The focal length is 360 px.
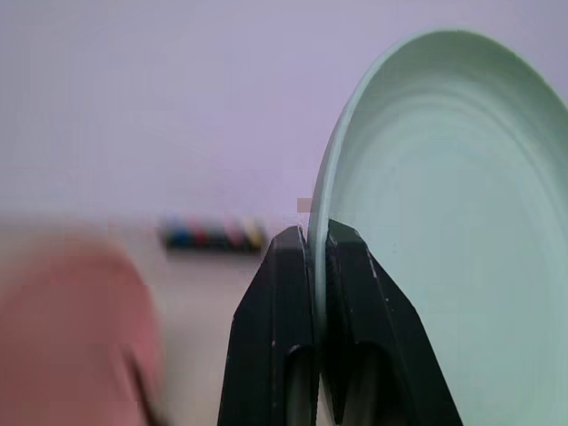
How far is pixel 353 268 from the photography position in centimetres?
7.1

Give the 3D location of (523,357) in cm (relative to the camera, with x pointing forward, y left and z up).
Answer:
(14.8, -10.0, -6.0)

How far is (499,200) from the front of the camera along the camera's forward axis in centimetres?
16.6

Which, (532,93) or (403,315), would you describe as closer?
(403,315)

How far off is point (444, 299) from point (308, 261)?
8.3 cm

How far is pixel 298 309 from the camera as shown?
63 millimetres

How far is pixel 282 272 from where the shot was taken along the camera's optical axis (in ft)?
0.23

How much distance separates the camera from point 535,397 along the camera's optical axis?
144 mm

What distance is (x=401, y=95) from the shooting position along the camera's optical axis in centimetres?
13.2

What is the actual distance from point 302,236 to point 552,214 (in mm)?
162

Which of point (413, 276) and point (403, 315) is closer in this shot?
point (403, 315)

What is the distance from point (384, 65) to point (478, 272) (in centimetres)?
9.2

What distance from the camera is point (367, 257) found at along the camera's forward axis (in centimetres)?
7.3

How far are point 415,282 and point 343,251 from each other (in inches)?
2.51

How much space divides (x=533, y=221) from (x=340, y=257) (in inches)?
5.94

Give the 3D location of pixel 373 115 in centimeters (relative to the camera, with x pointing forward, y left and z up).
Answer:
(12.6, -3.2, 3.4)

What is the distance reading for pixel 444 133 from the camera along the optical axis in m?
0.15

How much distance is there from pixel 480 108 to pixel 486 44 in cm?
2.7

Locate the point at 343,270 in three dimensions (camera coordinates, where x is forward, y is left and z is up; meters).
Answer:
(0.070, -0.012, -0.011)

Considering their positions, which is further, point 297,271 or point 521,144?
point 521,144

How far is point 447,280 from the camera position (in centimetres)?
13.6
